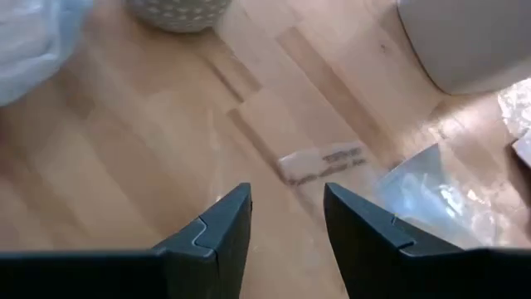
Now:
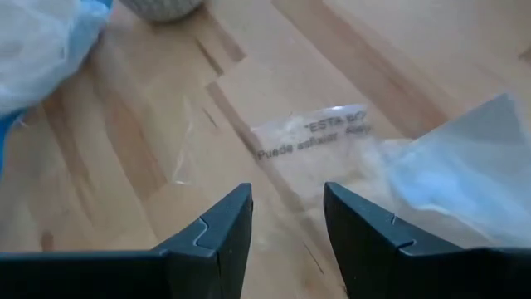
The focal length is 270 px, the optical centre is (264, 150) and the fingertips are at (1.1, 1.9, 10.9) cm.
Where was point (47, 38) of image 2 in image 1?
[32, 22]
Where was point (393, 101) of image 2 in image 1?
[376, 142]
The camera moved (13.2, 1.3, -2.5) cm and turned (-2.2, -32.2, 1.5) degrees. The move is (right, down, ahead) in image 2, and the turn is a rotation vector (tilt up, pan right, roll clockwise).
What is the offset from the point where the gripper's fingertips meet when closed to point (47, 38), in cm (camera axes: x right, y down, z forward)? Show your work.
Match in image 1: (32, 22)
Lens distortion: small
Corrected for the turn = (32, 22) rotated by (2.2, 32.2, -1.5) degrees = (220, 44)
Parallax in x = 220 − 47 = 173 px
Pixels from centre = 220 − 264 = -44 px
Depth = (focal length × move right − pixels from centre × move ahead) ÷ parallax = (270 × 13.2 − (-44) × (-2.5)) ÷ 173 = (3564 − 110) ÷ 173 = 3454 ÷ 173 = 20.0 cm
Right of the camera ≈ -16.3 cm
Down from the camera ≈ -8.4 cm
Offset = (right, down, depth) − fingertips = (-16.3, -8.4, 20.0) − (1.1, 1.9, 10.9) = (-17.4, -10.3, 9.1) cm
Is that point where the fingertips would close? no
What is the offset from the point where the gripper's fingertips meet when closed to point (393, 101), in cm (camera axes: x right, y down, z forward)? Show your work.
Match in image 1: (376, 142)
Lens distortion: small
Corrected for the turn = (376, 142) rotated by (2.2, 32.2, -1.5) degrees = (646, 116)
Parallax in x = 646 − 393 = 253 px
Pixels from centre = 646 − 264 = 382 px
Depth = (focal length × move right − pixels from centre × move ahead) ÷ parallax = (270 × 13.2 − 382 × (-2.5)) ÷ 253 = (3564 − (-955)) ÷ 253 = 4519 ÷ 253 = 17.9 cm
Right of the camera = (x − centre x) × depth ÷ focal length = (393 − 264) × 17.9 ÷ 270 = 8.6 cm
Down from the camera = (y − centre y) × depth ÷ focal length = (101 − 150) × 17.9 ÷ 270 = -3.2 cm
Offset = (right, down, depth) − fingertips = (8.6, -3.2, 17.9) − (1.1, 1.9, 10.9) = (7.5, -5.1, 7.0) cm
Is that point where the fingertips would close? no
